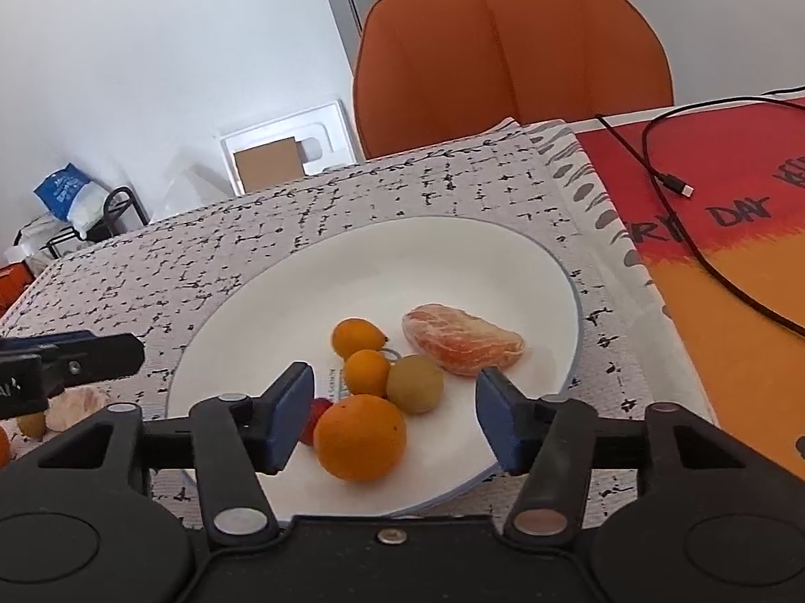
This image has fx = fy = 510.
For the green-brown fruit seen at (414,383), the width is 0.025 m.
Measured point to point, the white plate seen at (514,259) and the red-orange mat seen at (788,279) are 0.162 m apart.
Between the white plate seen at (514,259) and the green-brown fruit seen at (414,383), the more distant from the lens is the white plate.
